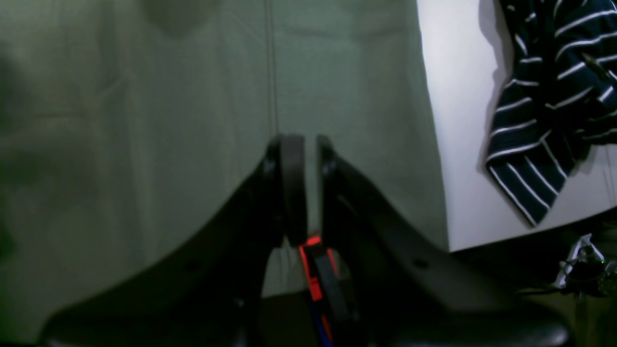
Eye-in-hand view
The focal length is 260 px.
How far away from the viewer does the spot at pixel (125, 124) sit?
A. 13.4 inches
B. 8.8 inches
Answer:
B.
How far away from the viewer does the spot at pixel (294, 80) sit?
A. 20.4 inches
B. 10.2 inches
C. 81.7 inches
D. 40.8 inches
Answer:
B.
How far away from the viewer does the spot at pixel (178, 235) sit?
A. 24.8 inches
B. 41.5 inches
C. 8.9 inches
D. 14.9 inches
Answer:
C.
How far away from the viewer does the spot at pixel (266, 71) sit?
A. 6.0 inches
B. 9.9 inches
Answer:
B.
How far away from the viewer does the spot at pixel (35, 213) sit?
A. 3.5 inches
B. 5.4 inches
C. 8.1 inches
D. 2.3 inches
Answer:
C.
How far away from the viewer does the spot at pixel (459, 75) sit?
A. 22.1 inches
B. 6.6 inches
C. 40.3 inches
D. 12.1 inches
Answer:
D.
